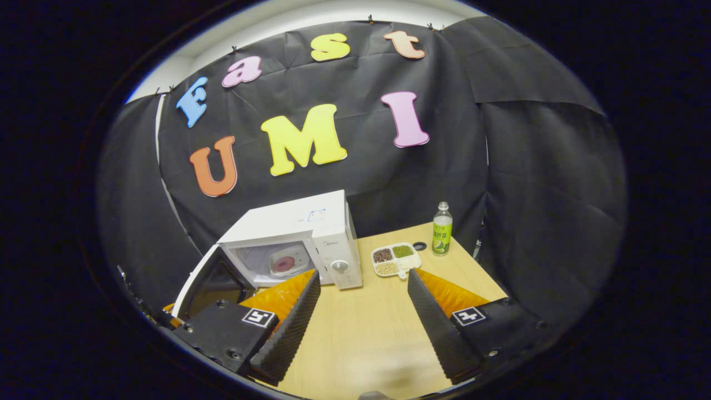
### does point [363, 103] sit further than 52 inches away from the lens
no

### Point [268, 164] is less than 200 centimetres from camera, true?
yes

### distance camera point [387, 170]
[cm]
about 77.9 centimetres

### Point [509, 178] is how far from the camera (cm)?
about 63.5 centimetres

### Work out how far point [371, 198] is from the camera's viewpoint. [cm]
about 82.5 centimetres

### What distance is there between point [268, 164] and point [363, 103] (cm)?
about 53.5 centimetres

